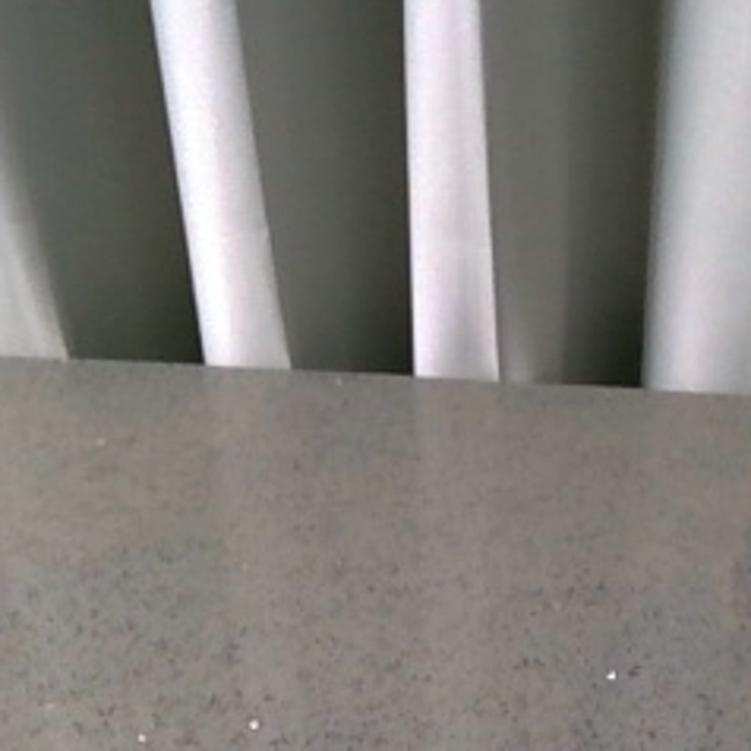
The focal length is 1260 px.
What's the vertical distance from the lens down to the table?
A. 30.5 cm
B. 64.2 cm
A
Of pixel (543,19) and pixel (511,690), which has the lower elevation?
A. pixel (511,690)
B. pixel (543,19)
A
